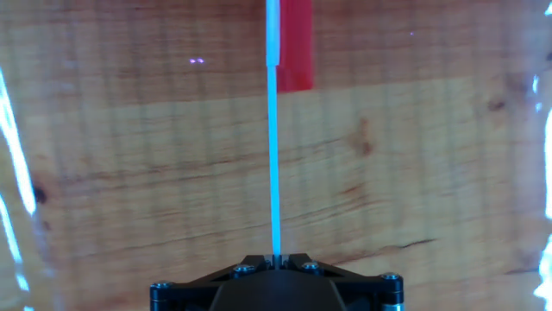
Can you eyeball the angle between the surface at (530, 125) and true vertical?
~90 deg

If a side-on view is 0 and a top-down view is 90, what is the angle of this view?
~86 deg

